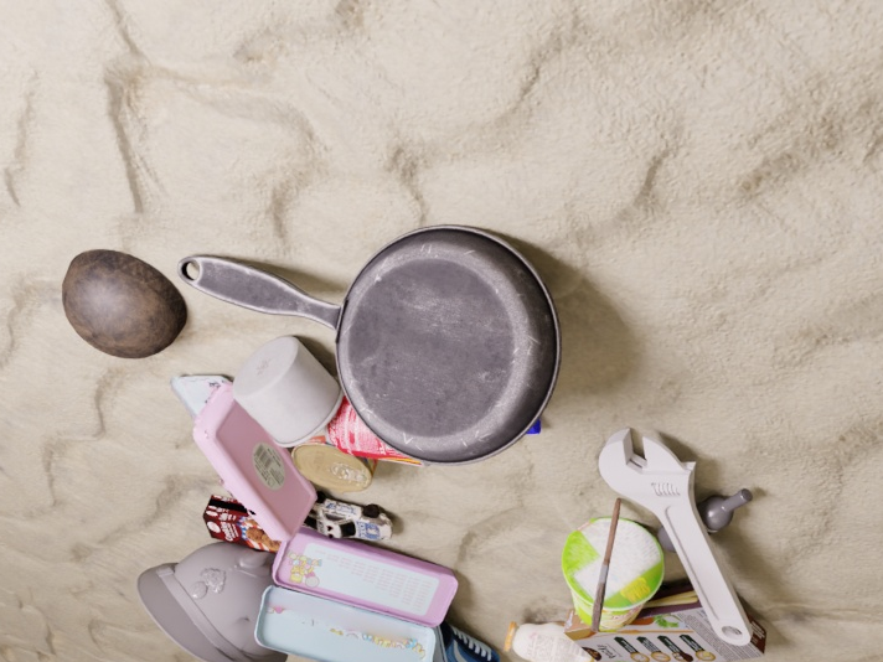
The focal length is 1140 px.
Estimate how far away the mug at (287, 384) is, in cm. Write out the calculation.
Edge pixels: (250, 355), (325, 432)
True span ≈ 10.1 cm
Span in pixels = √((325 - 250)² + (432 - 355)²) = 107 px
Distance from the camera = focal length · true span / span in pixels = 1140 · 10.1 / 107 = 107.6 cm
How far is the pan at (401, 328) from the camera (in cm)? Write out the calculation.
Edge pixels: (214, 255), (471, 462)
True span ≈ 26.7 cm
Span in pixels = √((471 - 214)² + (462 - 255)²) = 330 px
Distance from the camera = focal length · true span / span in pixels = 1140 · 26.7 / 330 = 92.2 cm
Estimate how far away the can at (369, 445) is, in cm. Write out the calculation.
Edge pixels: (343, 399), (421, 465)
True span ≈ 9.5 cm
Span in pixels = √((421 - 343)² + (465 - 399)²) = 102 px
Distance from the camera = focal length · true span / span in pixels = 1140 · 9.5 / 102 = 106.2 cm
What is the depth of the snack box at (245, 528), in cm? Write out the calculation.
Edge pixels: (204, 522), (279, 542)
True span ≈ 9.3 cm
Span in pixels = √((279 - 204)² + (542 - 522)²) = 78 px
Distance from the camera = focal length · true span / span in pixels = 1140 · 9.3 / 78 = 135.9 cm
